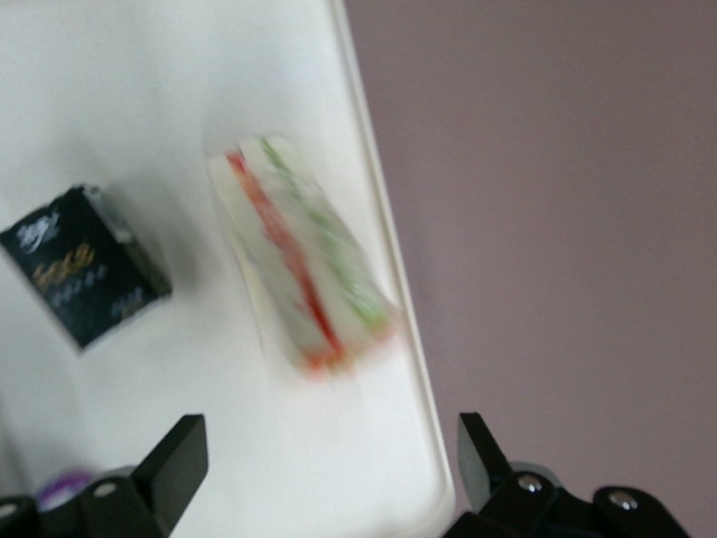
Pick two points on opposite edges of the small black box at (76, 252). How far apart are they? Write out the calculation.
Real size ≈ 7.0 cm
Opposite edges: (42, 207), (127, 318)
Apparent size = √((127 − 42)² + (318 − 207)²) = 140 px
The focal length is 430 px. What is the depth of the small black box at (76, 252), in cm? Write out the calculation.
Distance from the camera = focal length × real size / apparent size = 430 × 7.0 / 140 = 21.5 cm
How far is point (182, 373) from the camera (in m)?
0.26
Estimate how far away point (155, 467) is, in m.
0.11
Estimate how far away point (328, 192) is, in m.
0.27
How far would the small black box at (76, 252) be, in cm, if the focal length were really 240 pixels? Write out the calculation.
Distance from the camera = focal length × real size / apparent size = 240 × 7.0 / 140 = 12.0 cm
